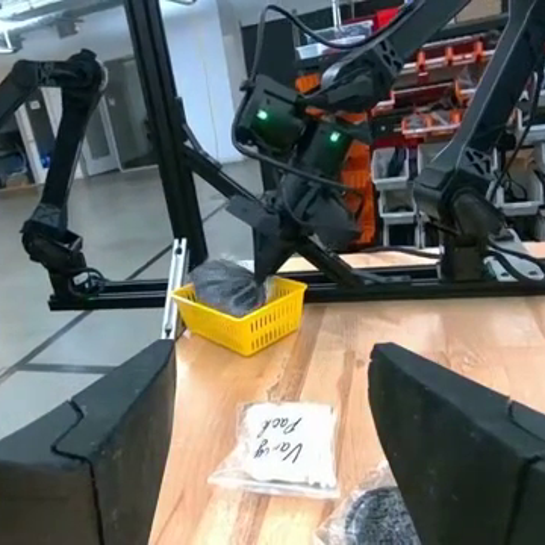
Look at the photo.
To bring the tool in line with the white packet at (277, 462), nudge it right.
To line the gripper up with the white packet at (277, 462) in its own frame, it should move 3 cm right and 22 cm down.
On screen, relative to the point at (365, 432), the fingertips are higher.
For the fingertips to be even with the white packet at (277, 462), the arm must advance 22 cm.
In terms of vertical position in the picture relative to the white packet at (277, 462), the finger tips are further up.
